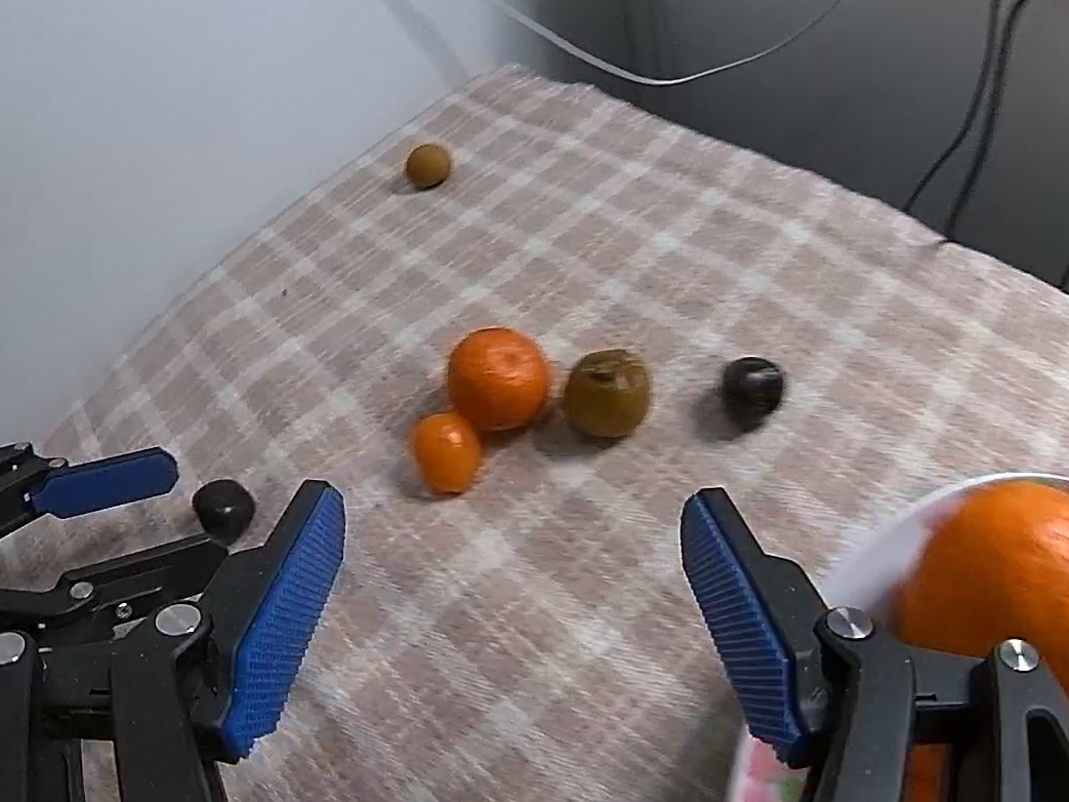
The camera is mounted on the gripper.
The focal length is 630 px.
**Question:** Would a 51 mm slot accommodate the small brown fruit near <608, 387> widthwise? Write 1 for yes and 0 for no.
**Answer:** 1

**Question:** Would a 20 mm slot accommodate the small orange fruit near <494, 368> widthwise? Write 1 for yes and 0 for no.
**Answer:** 0

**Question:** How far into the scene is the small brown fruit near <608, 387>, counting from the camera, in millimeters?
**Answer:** 216 mm.

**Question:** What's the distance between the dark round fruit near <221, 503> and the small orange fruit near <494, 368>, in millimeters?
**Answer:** 119 mm.

